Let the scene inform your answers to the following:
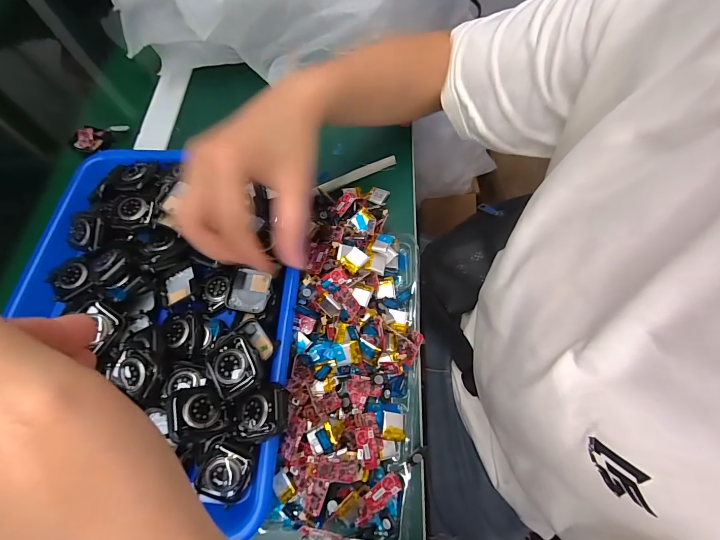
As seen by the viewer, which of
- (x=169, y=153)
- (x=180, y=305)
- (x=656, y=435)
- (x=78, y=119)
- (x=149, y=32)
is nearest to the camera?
(x=656, y=435)

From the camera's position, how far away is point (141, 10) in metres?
0.381

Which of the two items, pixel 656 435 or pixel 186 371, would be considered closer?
pixel 656 435

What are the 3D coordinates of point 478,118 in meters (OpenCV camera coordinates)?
(0.109, -0.139, 0.314)

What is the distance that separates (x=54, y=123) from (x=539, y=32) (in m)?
1.919

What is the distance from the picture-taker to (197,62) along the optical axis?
410mm

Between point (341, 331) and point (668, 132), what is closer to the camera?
point (668, 132)

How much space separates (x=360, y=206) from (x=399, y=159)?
0.087 meters

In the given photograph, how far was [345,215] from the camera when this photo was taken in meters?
0.331

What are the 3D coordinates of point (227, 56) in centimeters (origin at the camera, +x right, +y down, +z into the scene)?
(-16.2, -26.1, 41.8)

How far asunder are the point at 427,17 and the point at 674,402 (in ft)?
1.358

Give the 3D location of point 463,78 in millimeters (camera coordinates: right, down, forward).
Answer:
(94, -174, 311)

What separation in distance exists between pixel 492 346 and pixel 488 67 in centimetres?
24.7

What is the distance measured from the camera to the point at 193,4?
338 mm

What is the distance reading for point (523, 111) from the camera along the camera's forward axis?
0.271 meters

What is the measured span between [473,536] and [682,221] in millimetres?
439

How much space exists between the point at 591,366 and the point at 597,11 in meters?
0.208

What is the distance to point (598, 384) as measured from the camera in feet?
0.637

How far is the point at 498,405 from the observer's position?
0.309m

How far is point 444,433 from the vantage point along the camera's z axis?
0.451 m

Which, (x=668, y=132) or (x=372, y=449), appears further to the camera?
(x=372, y=449)

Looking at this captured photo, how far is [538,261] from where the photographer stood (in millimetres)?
268

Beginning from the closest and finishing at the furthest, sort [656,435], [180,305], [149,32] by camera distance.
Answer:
1. [656,435]
2. [180,305]
3. [149,32]
